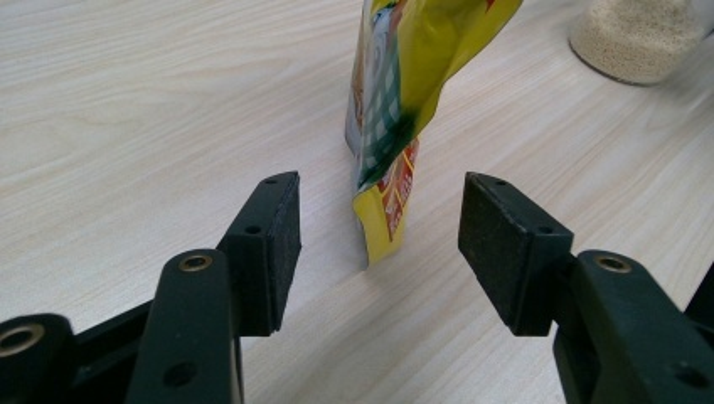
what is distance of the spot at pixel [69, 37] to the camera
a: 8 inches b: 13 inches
a: 8 inches
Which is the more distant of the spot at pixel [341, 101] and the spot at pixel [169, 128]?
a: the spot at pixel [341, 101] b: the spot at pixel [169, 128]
a: the spot at pixel [341, 101]
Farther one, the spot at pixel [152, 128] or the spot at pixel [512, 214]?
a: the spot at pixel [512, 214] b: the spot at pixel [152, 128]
b: the spot at pixel [152, 128]
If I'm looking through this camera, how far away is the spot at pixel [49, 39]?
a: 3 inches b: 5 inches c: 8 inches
c: 8 inches
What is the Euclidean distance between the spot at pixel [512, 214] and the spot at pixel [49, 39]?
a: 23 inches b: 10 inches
b: 10 inches
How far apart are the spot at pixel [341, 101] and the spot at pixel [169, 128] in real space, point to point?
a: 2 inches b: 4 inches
b: 4 inches
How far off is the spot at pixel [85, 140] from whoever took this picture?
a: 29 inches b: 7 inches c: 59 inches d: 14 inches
b: 7 inches
